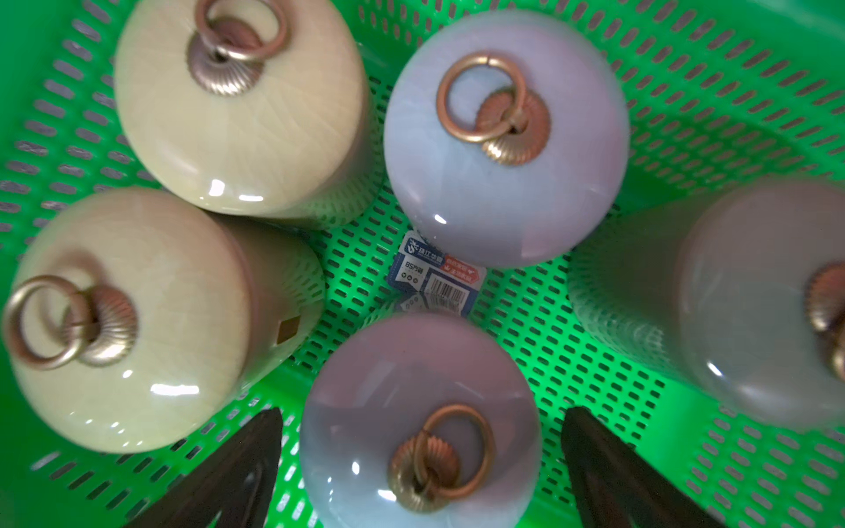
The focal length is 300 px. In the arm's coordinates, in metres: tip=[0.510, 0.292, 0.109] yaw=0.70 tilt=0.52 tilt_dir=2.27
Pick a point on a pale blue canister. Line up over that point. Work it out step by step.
Pale blue canister: at (390, 365)
Where the gripper would land: (418, 427)
Offset right in the image ≈ -0.009 m
Offset up in the image ≈ 0.019 m
Image right, in the arm's axes = (cos(yaw), sin(yaw)) = (cos(0.70), sin(0.70)) = (0.765, 0.644)
Image up, in the arm's axes = (-sin(yaw), cos(yaw)) = (-0.644, 0.765)
Move = offset right × image right + offset up × image up = -0.009 × (0.765, 0.644) + 0.019 × (-0.644, 0.765) = (-0.019, 0.009) m
New position = tip + move = (0.510, 0.292) + (-0.019, 0.009) = (0.491, 0.301) m
Length of the move = √((-0.019)² + 0.009²) = 0.021 m
Lined up before moving (within 0.02 m)? 0.021 ≥ 0.02, so no
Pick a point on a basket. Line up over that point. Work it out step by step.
Basket: at (595, 365)
Where the gripper would land: (418, 427)
Offset right in the image ≈ 0.110 m
Offset up in the image ≈ -0.005 m, after correcting for the viewing angle (in raw pixels, the point is above the landing spot)
Image right, in the arm's axes = (cos(yaw), sin(yaw)) = (cos(0.70), sin(0.70)) = (0.765, 0.644)
Image up, in the arm's axes = (-sin(yaw), cos(yaw)) = (-0.644, 0.765)
Move = offset right × image right + offset up × image up = 0.110 × (0.765, 0.644) + (-0.005) × (-0.644, 0.765) = (0.087, 0.067) m
New position = tip + move = (0.510, 0.292) + (0.087, 0.067) = (0.597, 0.359) m
Length of the move = √(0.087² + 0.067²) = 0.110 m
Lined up before moving (within 0.02 m)? 0.110 ≥ 0.02, so no
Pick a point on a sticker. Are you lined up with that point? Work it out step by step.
Sticker: at (433, 273)
Where the gripper would land: (418, 427)
Offset right in the image ≈ 0.009 m
Offset up in the image ≈ 0.046 m
Image right, in the arm's axes = (cos(yaw), sin(yaw)) = (cos(0.70), sin(0.70)) = (0.765, 0.644)
Image up, in the arm's axes = (-sin(yaw), cos(yaw)) = (-0.644, 0.765)
Move = offset right × image right + offset up × image up = 0.009 × (0.765, 0.644) + 0.046 × (-0.644, 0.765) = (-0.023, 0.041) m
New position = tip + move = (0.510, 0.292) + (-0.023, 0.041) = (0.487, 0.333) m
Length of the move = √((-0.023)² + 0.041²) = 0.047 m
Lined up (within 0.02 m)? 0.047 ≥ 0.02, so no
